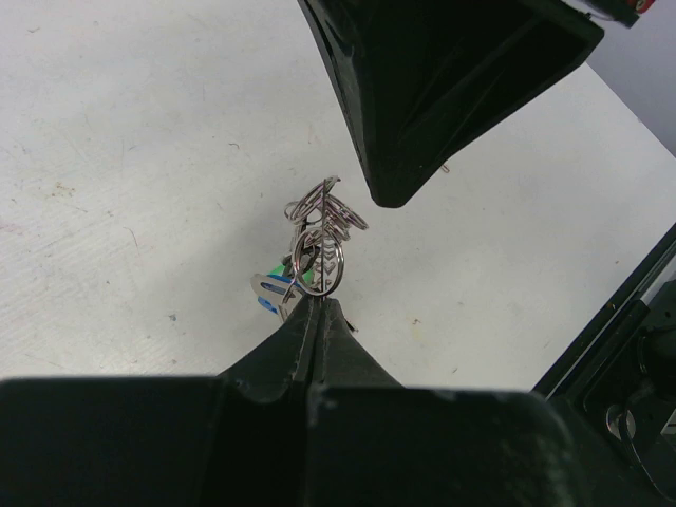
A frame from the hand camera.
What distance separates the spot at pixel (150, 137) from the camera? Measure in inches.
13.4
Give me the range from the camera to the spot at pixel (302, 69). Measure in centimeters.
40.3
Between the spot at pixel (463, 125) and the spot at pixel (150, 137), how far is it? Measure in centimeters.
29.2
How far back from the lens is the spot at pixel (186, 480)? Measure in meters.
0.030
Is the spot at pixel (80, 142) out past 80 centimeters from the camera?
No.
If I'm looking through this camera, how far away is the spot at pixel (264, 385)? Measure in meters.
0.072
